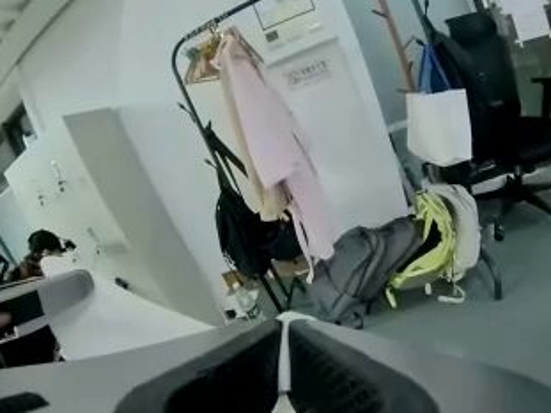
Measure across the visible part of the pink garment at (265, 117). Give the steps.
True size: about 101.0 cm
Endpoints: (232, 35), (323, 260)
Apparent size = sqrt((323 - 232)^2 + (260 - 35)^2) = 243 px
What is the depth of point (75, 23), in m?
1.395
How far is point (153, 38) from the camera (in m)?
1.398
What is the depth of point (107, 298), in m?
0.181
